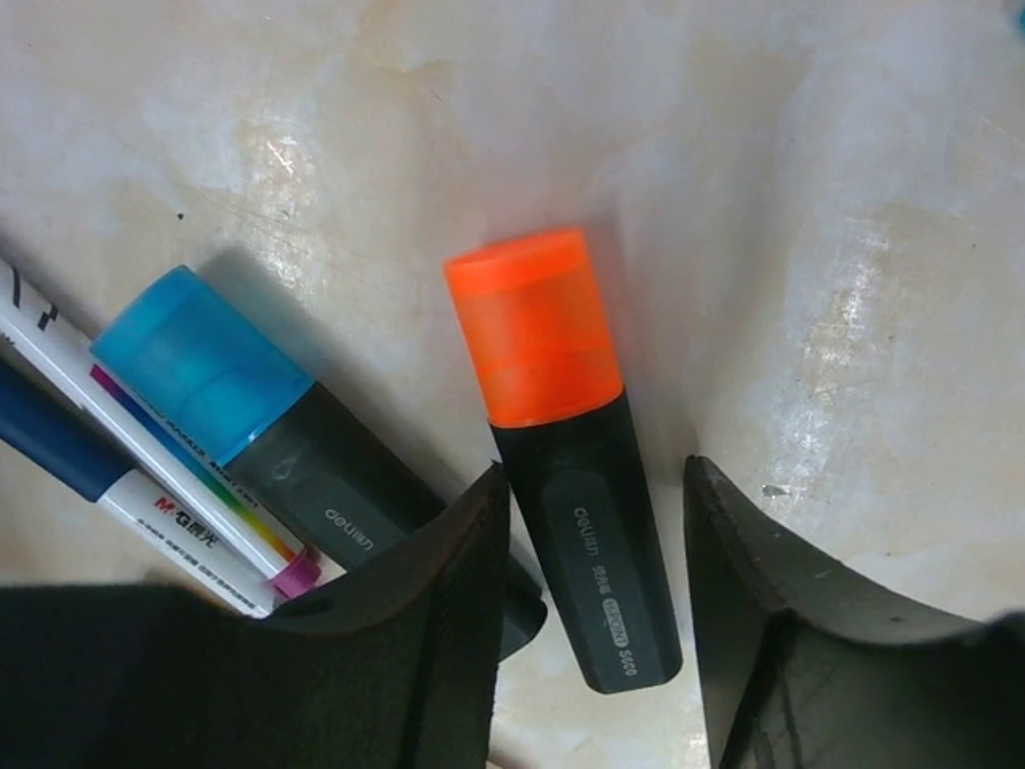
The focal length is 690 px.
[request] From where this photo was taken, how far away is the matte black highlighter seen at <522, 284>?
[reply] ~121 mm
[request] For the light-blue cap seen at <178, 348>, is its width over 20 mm? Answer yes or no.
[reply] Yes
